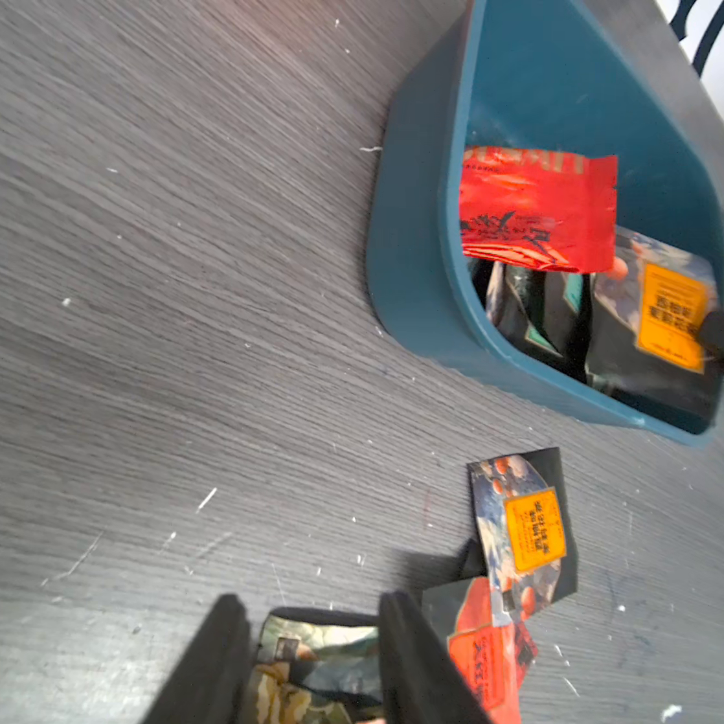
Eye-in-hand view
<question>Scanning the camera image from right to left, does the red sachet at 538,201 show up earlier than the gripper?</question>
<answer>yes</answer>
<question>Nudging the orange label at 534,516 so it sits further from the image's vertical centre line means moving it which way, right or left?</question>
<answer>right</answer>
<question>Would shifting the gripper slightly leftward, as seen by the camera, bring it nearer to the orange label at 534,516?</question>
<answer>no</answer>
